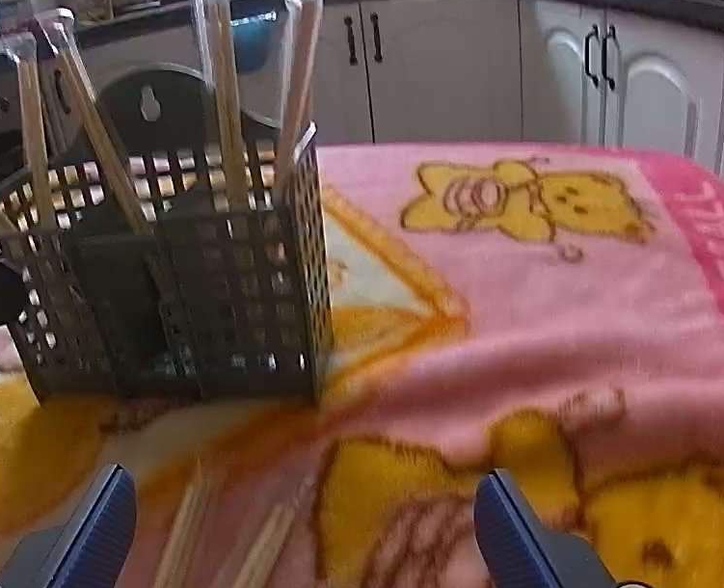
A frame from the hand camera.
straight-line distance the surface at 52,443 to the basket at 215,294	12.3 centimeters
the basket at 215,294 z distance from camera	26.2 centimeters
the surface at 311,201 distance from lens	27.9 centimeters
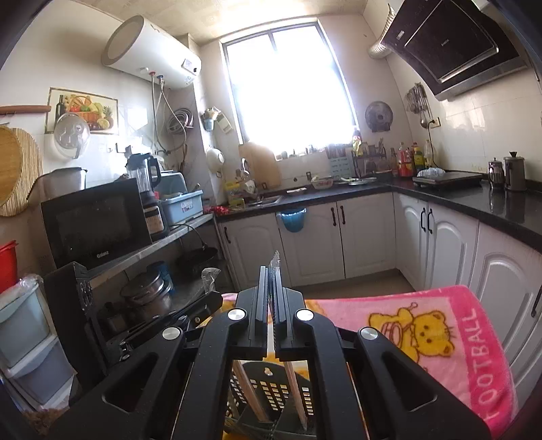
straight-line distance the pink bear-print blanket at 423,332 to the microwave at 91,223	95.2 centimeters
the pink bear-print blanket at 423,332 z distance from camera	30.8 centimeters
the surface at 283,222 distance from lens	138.8 centimeters
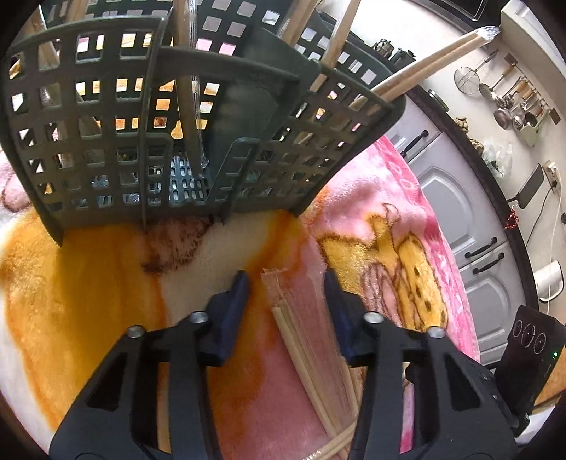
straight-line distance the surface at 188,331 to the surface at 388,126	13.5 centimeters
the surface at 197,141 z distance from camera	11.4 centimeters
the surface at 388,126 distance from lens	10.0 centimeters
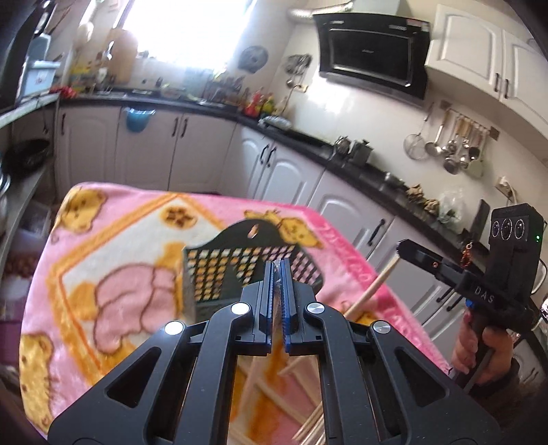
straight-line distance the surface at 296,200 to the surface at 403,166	73.5 centimeters
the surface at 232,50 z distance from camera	144.4 centimeters
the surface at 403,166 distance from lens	111.9 centimeters
